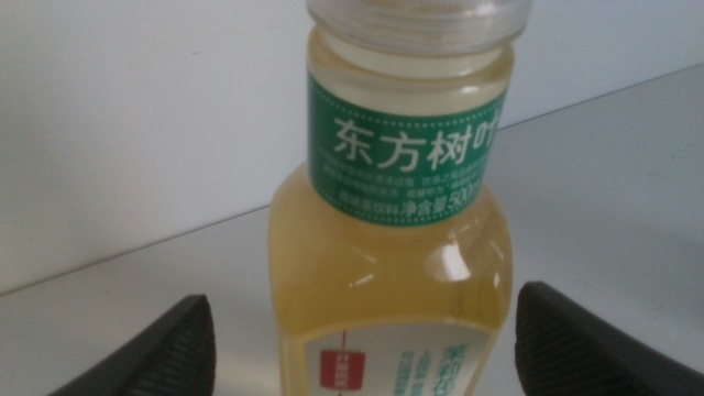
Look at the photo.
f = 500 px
(1) How far off is the bottle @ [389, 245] from the hand's fingertips? A rough figure will do.
Solution: Around 18 centimeters, I'd say.
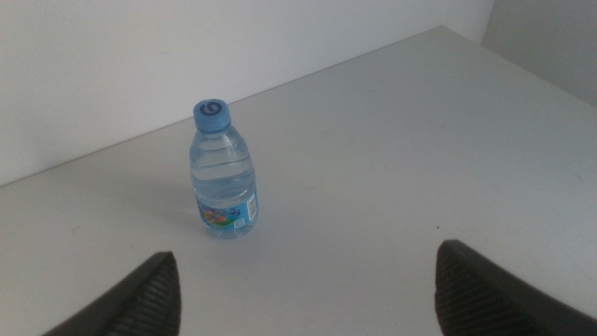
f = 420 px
(2) How far off is the bottle from the hand's fingertips? A rough figure will do.
Solution: Around 29 centimeters, I'd say.
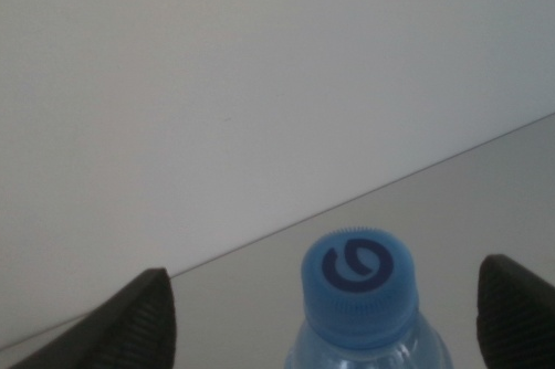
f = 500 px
(3) How far off is the bottle from the hand's fingertips? A rough figure will do.
Solution: Around 21 centimeters, I'd say.
